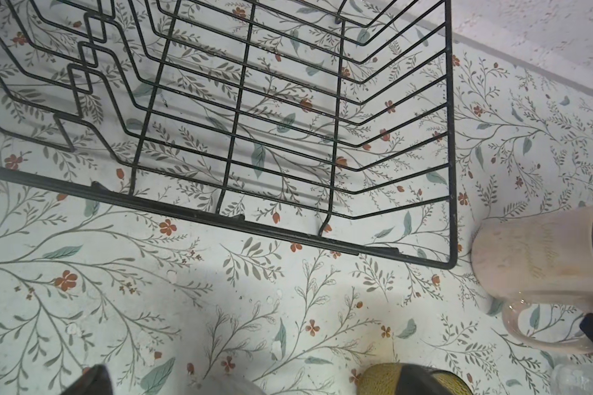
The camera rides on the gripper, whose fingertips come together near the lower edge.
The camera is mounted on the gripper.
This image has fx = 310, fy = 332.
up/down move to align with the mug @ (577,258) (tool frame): 0.07 metres down
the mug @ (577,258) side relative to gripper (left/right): right
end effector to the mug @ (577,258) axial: 0.15 metres
